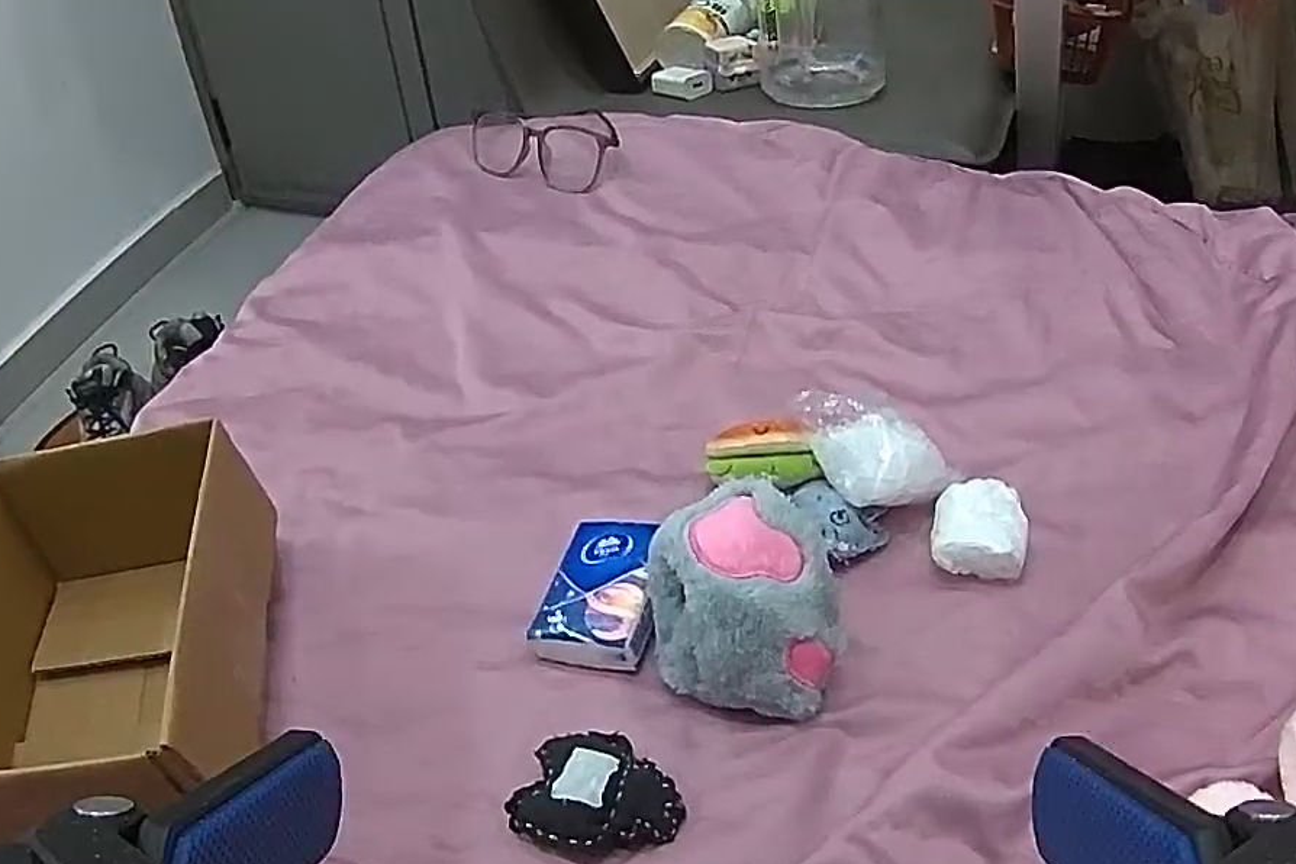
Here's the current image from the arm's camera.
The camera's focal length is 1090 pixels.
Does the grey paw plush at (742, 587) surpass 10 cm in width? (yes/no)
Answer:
no
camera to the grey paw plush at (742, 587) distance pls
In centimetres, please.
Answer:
42 cm
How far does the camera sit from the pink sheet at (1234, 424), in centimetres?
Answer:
56 cm
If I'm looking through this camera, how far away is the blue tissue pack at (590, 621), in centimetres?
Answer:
49 cm
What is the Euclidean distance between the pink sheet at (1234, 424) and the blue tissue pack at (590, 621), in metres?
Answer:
0.37 m
